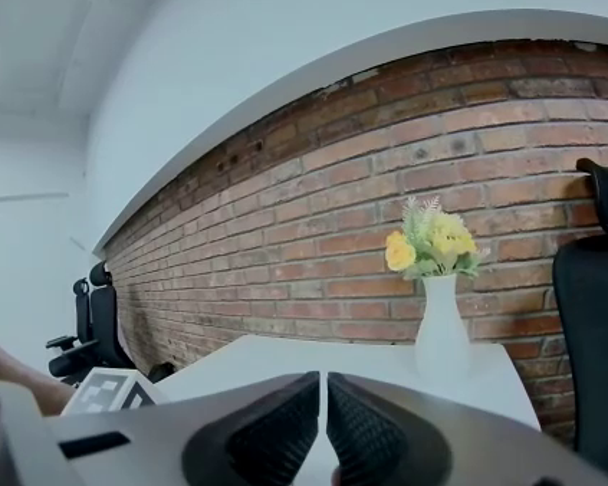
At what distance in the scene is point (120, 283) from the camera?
1.765 meters

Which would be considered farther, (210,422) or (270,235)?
(270,235)

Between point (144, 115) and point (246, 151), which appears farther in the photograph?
point (144, 115)

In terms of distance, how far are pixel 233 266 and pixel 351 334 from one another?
48.5 centimetres

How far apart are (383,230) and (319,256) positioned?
186 millimetres

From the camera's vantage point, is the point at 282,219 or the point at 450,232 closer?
the point at 450,232

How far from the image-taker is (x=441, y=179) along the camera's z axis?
41.8 centimetres

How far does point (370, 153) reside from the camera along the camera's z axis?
500mm

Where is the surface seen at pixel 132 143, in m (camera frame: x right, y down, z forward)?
(-0.907, -0.545, 0.966)

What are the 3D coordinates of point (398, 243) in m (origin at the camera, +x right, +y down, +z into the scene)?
(0.140, -0.001, 0.304)

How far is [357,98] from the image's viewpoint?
0.503 m

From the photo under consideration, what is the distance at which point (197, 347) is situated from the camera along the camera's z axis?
1.012 meters

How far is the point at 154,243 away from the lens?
3.829ft

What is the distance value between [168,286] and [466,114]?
1.432 meters

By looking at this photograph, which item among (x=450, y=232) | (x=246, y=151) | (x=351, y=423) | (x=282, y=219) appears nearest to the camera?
(x=351, y=423)

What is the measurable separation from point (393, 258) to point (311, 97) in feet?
1.731

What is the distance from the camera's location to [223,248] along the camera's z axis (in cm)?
80.9

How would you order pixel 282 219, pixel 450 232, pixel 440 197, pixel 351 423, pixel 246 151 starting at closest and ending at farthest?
pixel 351 423
pixel 450 232
pixel 440 197
pixel 282 219
pixel 246 151

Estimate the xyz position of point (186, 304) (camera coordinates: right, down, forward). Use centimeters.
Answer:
(-60.7, 30.0, 101.8)

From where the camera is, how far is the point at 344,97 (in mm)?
521

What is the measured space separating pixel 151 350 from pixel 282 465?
6.714ft

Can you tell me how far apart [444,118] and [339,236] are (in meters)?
0.377

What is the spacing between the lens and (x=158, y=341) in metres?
1.338
